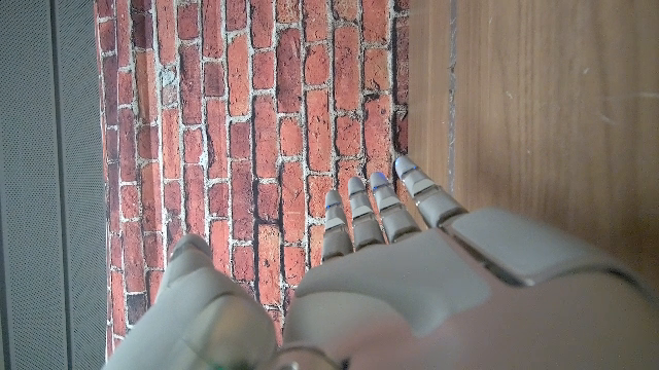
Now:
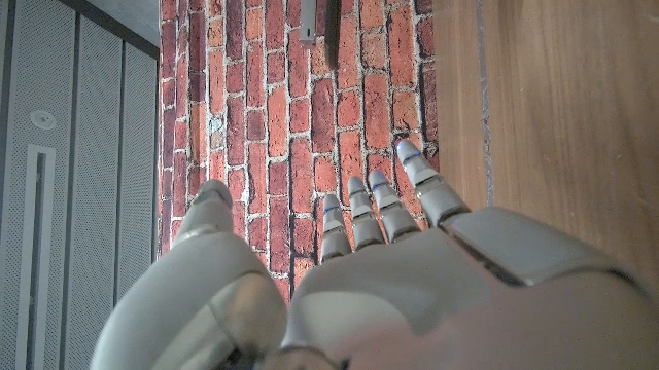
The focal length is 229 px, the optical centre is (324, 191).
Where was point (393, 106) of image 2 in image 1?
[364, 64]
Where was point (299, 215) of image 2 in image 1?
[263, 180]
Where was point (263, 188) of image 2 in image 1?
[223, 151]
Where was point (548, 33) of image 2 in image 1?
out of view
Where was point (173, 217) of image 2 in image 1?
[122, 182]
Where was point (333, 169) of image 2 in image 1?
[299, 131]
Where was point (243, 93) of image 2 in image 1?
[198, 40]
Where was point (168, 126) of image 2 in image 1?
[109, 77]
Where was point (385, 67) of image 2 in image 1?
[357, 19]
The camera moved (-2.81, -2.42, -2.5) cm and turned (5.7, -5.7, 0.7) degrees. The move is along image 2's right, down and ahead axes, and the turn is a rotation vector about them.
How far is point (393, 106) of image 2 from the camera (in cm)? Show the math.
Same point in image 1: (364, 64)
Lens distortion: small, but non-square pixels can throw off triangulation
Estimated depth ≈ 56.4 cm
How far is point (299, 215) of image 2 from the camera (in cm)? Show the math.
Same point in image 1: (263, 180)
Lens distortion: small
With the camera's turn undone = (263, 180) rotated by (-5.7, 5.7, -0.7) degrees = (287, 203)
Shift in x = 287 − 299 = -12 px
Pixels from centre = 287 − 324 = -37 px
Depth = (focal length × move right − pixels from centre × move ahead) / shift = (229 × (-2.81) − (-37) × (-2.5)) / (-12) = (-643.49 − 92.5) / (-12) = -735.99 / (-12) = 61.3 cm
